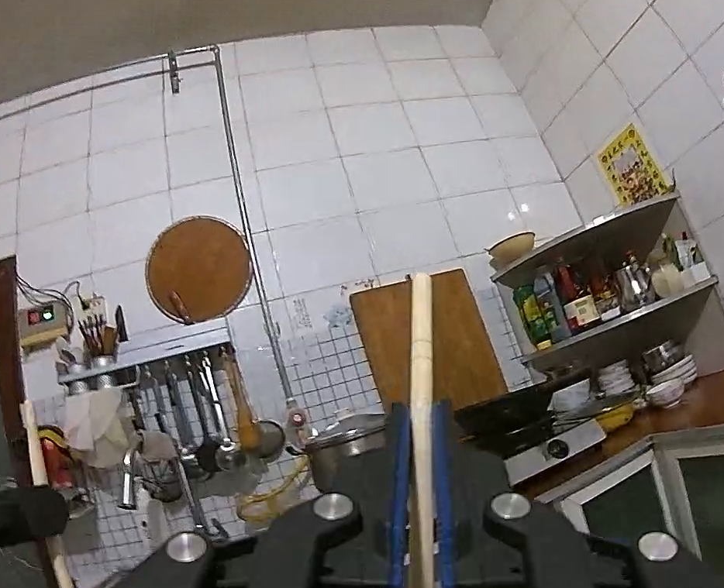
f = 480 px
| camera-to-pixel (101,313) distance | 4.6 feet |
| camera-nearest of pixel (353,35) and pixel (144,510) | Pixel (144,510) |
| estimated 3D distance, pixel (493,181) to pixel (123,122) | 5.1 feet |
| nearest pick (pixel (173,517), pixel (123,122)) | Pixel (173,517) |
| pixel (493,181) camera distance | 6.1 feet |
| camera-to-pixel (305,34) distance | 6.4 feet |
